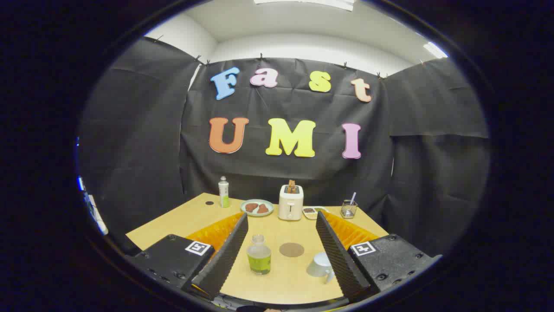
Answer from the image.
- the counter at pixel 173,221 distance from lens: 45.1 cm
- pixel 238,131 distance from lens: 98.2 cm
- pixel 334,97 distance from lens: 95.3 cm
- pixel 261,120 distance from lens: 98.3 cm
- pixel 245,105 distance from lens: 98.6 cm
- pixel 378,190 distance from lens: 90.5 cm
